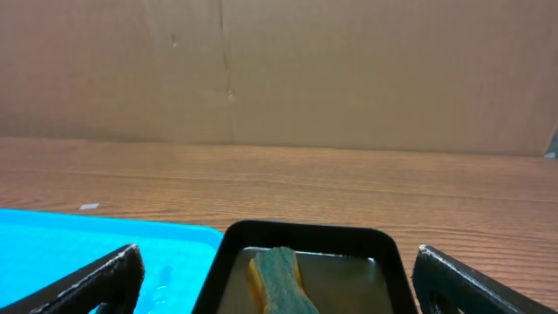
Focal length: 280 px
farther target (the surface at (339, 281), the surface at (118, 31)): The surface at (118, 31).
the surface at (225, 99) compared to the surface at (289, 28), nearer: The surface at (289, 28).
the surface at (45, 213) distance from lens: 15.6 inches.
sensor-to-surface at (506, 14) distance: 18.8 inches.
